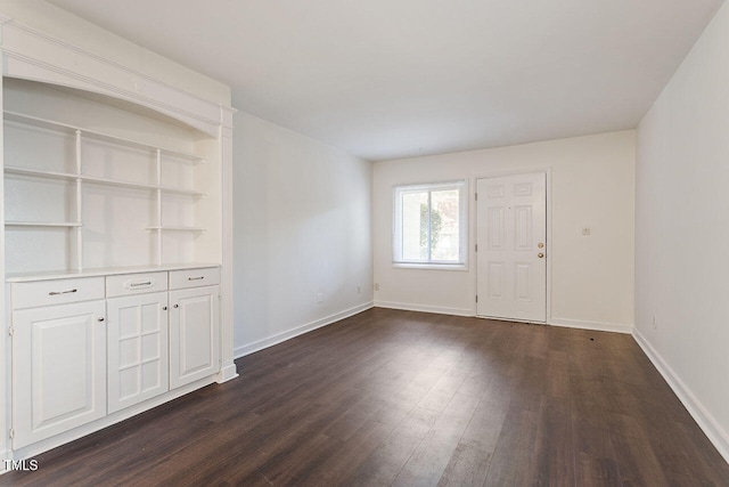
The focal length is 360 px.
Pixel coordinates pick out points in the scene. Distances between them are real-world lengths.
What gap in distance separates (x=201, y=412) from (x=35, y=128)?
6.79 feet

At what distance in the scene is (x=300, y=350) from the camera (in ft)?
12.3

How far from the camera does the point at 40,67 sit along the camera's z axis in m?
1.97

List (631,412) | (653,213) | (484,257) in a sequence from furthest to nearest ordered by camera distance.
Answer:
(484,257) → (653,213) → (631,412)

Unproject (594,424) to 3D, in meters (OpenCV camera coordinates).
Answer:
(1.44, 1.13, 2.26)

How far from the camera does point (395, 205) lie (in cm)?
589

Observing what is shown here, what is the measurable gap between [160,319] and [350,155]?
3.69 metres

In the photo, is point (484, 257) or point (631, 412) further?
point (484, 257)

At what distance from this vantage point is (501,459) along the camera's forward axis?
6.27ft

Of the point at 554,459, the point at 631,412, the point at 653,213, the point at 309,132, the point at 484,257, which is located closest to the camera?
the point at 554,459

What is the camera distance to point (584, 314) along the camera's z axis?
15.0ft

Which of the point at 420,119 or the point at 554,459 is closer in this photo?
the point at 554,459

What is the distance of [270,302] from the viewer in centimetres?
396

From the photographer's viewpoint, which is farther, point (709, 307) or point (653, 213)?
point (653, 213)

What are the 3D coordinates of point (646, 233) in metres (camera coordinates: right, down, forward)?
(2.89, -0.10, 3.69)

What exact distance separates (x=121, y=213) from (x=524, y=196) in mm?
4589

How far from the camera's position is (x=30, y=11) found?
1938 mm

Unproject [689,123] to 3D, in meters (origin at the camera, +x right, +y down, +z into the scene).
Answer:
(2.27, -0.83, 2.51)

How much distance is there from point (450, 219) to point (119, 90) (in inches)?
173

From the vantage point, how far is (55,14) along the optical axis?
2.03 metres

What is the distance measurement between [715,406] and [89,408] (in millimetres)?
3638

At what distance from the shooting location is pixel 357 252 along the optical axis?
222 inches

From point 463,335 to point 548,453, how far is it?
2.34 metres
